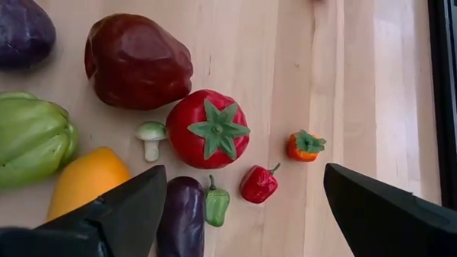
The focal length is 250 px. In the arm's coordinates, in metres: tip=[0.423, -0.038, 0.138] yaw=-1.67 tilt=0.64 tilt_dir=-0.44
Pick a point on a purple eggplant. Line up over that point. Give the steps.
Purple eggplant: pixel (181, 227)
Going straight down, the gripper lands at: (200, 188)
Error right in the image: about -0.014 m
Error up in the image: about -0.030 m
Image right, in the arm's axes = (cos(yaw), sin(yaw)) = (cos(-1.67), sin(-1.67)) = (-0.099, -0.995)
Image up, in the arm's axes = (-sin(yaw), cos(yaw)) = (0.995, -0.099)
Move = error right * image right + error up * image up = -0.014 * (-0.099, -0.995) + (-0.030) * (0.995, -0.099) = (-0.028, 0.017) m
Goal = tip + move = (0.423, -0.038) + (-0.028, 0.017) = (0.395, -0.021) m
Distance to move = sqrt((-0.028)^2 + 0.017^2) = 0.033 m
Already lined up (within 0.02 m)? 0.033 >= 0.02, so no
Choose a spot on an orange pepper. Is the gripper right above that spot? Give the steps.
Orange pepper: pixel (304, 145)
Going straight down, the gripper lands at: (200, 188)
Error right in the image: about 0.108 m
Error up in the image: about 0.045 m
Image right, in the arm's axes = (cos(yaw), sin(yaw)) = (cos(-1.67), sin(-1.67)) = (-0.099, -0.995)
Image up, in the arm's axes = (-sin(yaw), cos(yaw)) = (0.995, -0.099)
Move = error right * image right + error up * image up = 0.108 * (-0.099, -0.995) + 0.045 * (0.995, -0.099) = (0.034, -0.112) m
Goal = tip + move = (0.423, -0.038) + (0.034, -0.112) = (0.457, -0.150) m
Distance to move = sqrt(0.034^2 + (-0.112)^2) = 0.117 m
Lined up (within 0.02 m)? 0.117 >= 0.02, so no
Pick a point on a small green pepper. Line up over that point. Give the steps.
Small green pepper: pixel (217, 198)
Going straight down, the gripper lands at: (200, 188)
Error right in the image: about 0.019 m
Error up in the image: about -0.008 m
Image right, in the arm's axes = (cos(yaw), sin(yaw)) = (cos(-1.67), sin(-1.67)) = (-0.099, -0.995)
Image up, in the arm's axes = (-sin(yaw), cos(yaw)) = (0.995, -0.099)
Move = error right * image right + error up * image up = 0.019 * (-0.099, -0.995) + (-0.008) * (0.995, -0.099) = (-0.010, -0.018) m
Goal = tip + move = (0.423, -0.038) + (-0.010, -0.018) = (0.413, -0.056) m
Distance to move = sqrt((-0.010)^2 + (-0.018)^2) = 0.021 m
Already lined up (within 0.02 m)? 0.021 >= 0.02, so no
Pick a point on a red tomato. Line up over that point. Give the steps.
Red tomato: pixel (207, 131)
Going straight down, the gripper lands at: (200, 188)
Error right in the image: about 0.001 m
Error up in the image: about 0.041 m
Image right, in the arm's axes = (cos(yaw), sin(yaw)) = (cos(-1.67), sin(-1.67)) = (-0.099, -0.995)
Image up, in the arm's axes = (-sin(yaw), cos(yaw)) = (0.995, -0.099)
Move = error right * image right + error up * image up = 0.001 * (-0.099, -0.995) + 0.041 * (0.995, -0.099) = (0.041, -0.005) m
Goal = tip + move = (0.423, -0.038) + (0.041, -0.005) = (0.464, -0.043) m
Distance to move = sqrt(0.041^2 + (-0.005)^2) = 0.041 m
Already lined up (within 0.02 m)? 0.041 >= 0.02, so no
